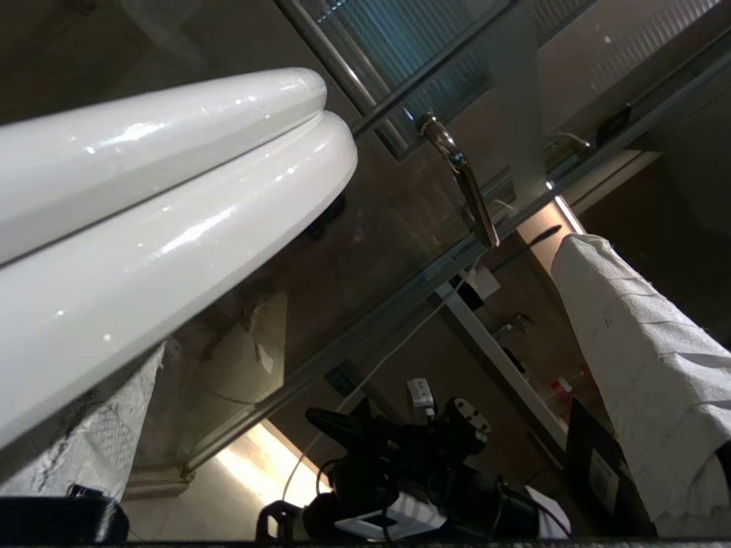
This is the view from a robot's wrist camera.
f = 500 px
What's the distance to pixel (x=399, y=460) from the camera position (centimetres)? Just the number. 59.0
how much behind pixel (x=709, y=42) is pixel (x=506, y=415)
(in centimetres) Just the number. 37.0
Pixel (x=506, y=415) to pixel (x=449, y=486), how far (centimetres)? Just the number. 89.3
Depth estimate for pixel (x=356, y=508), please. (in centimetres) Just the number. 60.6
